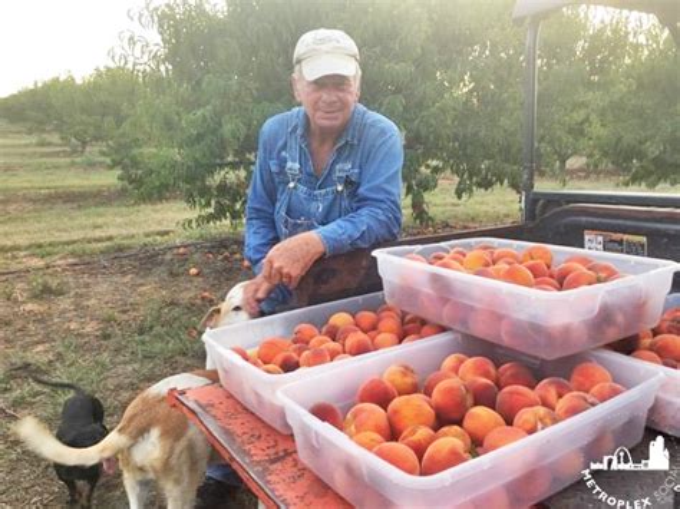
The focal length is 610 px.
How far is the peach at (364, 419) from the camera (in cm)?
128.0
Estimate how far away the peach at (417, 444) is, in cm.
120.8
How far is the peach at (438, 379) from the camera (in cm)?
145.5
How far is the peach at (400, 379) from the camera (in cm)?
148.4
